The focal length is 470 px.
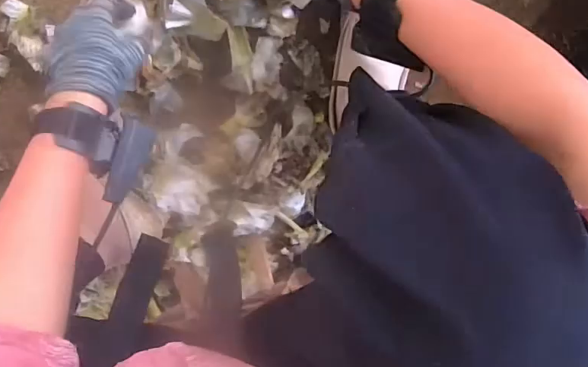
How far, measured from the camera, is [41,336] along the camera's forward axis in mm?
265

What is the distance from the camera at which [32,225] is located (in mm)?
277

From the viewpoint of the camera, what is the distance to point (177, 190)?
1.710 ft

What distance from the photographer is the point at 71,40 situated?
13.13 inches

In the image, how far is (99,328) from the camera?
48.8 centimetres
